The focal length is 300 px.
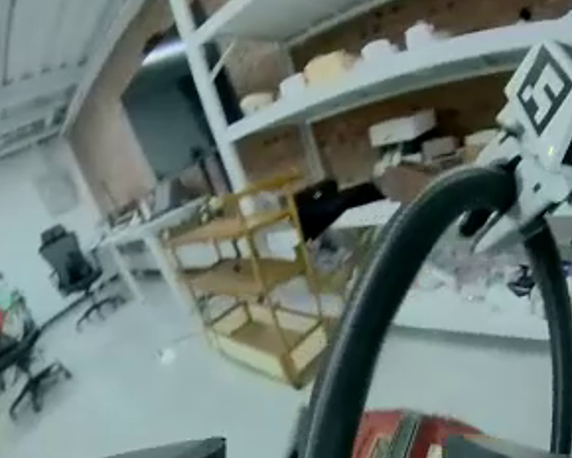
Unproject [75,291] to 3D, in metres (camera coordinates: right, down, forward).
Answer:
(-2.429, 0.606, 3.141)

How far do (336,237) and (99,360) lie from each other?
7.070ft

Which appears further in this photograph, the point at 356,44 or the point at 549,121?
the point at 356,44

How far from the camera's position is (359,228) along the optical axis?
1408 millimetres

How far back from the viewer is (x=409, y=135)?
1.12 m

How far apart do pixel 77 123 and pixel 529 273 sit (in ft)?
17.30

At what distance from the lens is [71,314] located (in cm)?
399.8

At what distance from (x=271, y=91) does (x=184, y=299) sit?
5.257 feet

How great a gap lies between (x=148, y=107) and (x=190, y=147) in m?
0.47

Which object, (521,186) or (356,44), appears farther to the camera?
(356,44)

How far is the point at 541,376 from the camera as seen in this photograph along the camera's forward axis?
69.3 centimetres

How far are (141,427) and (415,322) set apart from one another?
1379 mm

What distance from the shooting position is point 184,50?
61.74 inches

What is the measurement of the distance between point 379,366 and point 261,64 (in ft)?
5.92

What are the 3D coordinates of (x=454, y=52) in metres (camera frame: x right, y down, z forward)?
(0.394, -0.461, 0.648)

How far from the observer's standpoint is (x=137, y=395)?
1493 millimetres

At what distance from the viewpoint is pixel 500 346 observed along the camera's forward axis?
35.13 inches

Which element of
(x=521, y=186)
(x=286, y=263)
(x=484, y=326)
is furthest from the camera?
(x=286, y=263)

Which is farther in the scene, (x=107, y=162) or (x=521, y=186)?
(x=107, y=162)

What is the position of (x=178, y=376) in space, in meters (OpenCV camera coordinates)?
(-0.629, 0.795, 1.536)

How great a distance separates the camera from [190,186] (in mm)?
2639

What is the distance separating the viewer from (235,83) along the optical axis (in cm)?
200.1

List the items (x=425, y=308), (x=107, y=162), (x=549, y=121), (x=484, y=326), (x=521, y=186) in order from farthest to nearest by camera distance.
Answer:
(x=107, y=162) > (x=425, y=308) > (x=484, y=326) > (x=521, y=186) > (x=549, y=121)
